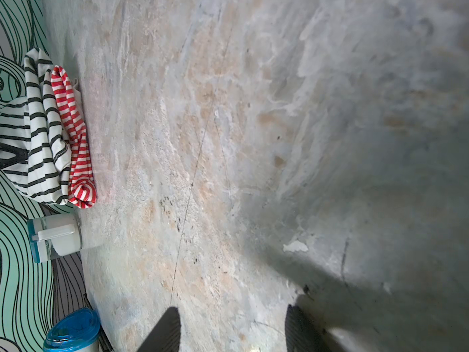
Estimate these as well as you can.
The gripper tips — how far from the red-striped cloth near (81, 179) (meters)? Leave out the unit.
0.315
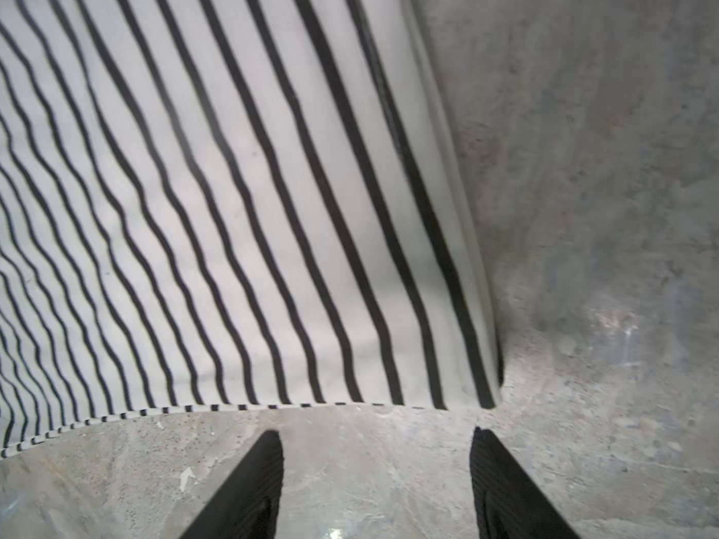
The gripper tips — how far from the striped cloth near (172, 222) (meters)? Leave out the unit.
0.132
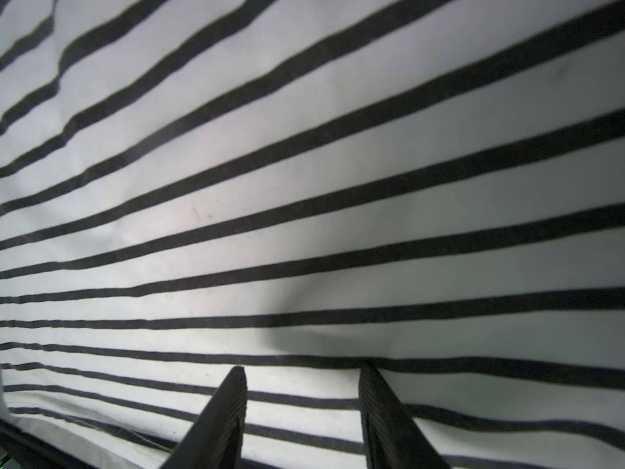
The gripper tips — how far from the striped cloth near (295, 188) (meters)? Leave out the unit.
0.063
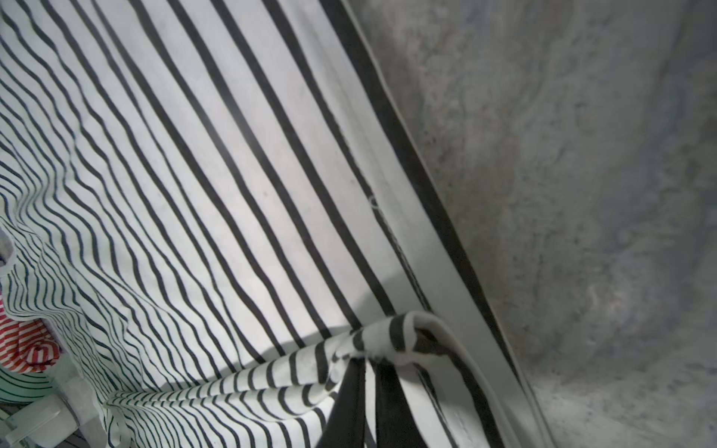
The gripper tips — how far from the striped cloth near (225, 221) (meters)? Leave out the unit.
0.088
